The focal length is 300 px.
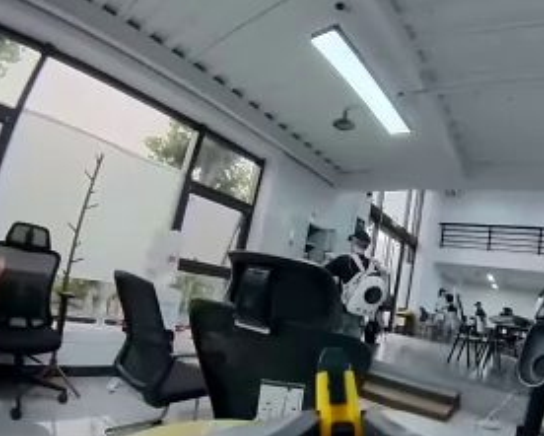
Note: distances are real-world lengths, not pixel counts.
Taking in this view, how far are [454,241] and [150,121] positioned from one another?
432.3 centimetres

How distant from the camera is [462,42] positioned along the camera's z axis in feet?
5.621

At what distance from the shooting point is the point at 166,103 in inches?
119.47

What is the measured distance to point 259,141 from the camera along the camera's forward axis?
3.592 meters

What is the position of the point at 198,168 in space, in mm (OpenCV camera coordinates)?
(-814, -547, 3341)

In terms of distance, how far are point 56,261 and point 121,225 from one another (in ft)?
2.459

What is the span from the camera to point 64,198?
8.012ft

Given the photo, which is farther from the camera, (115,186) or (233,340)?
(115,186)

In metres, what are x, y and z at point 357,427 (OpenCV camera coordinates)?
(0.027, 0.072, 0.084)

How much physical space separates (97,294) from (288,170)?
2584mm

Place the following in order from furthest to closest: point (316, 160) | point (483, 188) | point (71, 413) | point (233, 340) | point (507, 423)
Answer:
point (316, 160), point (483, 188), point (507, 423), point (71, 413), point (233, 340)

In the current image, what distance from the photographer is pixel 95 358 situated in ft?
7.452

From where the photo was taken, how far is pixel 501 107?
2101mm

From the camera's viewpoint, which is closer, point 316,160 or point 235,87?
point 235,87

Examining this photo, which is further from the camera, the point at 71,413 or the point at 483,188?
the point at 483,188

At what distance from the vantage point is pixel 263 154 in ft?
12.482

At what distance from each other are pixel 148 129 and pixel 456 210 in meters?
4.318

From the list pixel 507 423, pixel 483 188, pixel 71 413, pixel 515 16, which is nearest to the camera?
pixel 515 16

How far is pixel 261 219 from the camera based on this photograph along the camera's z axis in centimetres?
361.5

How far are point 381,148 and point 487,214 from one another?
2.097 m

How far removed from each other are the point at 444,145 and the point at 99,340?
11.862 feet

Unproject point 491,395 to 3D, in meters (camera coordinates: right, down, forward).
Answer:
(2.295, 1.853, 2.247)

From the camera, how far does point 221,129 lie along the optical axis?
3.388 metres
